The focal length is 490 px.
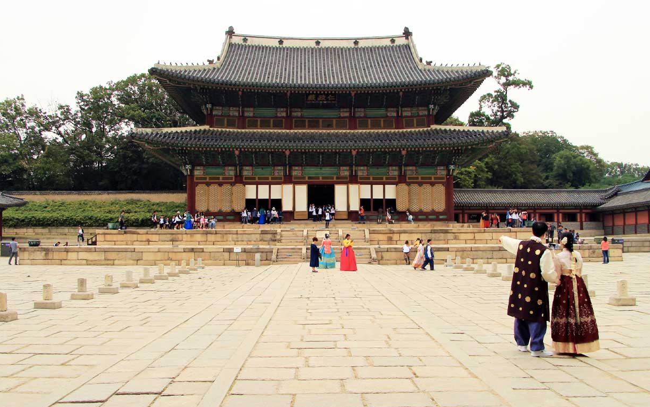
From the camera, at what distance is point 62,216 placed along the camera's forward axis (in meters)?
35.7

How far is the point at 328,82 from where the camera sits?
100ft

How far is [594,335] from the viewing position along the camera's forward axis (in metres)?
5.48

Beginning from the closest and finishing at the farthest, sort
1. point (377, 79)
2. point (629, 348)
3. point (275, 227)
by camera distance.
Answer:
point (629, 348) → point (275, 227) → point (377, 79)

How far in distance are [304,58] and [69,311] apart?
28559mm

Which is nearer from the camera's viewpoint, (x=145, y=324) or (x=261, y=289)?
(x=145, y=324)

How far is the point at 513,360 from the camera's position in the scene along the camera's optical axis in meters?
5.38

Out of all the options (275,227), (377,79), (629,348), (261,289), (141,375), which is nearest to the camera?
(141,375)

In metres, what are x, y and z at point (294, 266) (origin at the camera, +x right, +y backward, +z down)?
(-1.21, -19.11, 2.45)

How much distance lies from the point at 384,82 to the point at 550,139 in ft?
137

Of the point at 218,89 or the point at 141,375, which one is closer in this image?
the point at 141,375

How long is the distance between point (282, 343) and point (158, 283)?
8.76 metres

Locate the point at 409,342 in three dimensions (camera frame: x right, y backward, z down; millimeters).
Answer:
(1074, -6188, 1768)

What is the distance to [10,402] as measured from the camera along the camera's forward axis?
13.8 ft

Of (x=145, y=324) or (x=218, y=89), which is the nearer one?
(x=145, y=324)

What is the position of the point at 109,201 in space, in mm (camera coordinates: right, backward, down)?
(-16880, -38349, -125)

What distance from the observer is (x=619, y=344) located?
6.14m

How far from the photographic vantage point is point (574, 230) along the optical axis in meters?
35.8

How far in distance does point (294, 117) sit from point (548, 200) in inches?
789

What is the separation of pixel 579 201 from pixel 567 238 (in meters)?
35.1

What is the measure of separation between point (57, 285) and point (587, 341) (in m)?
12.8

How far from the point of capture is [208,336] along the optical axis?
6.62 metres

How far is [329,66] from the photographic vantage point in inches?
1318
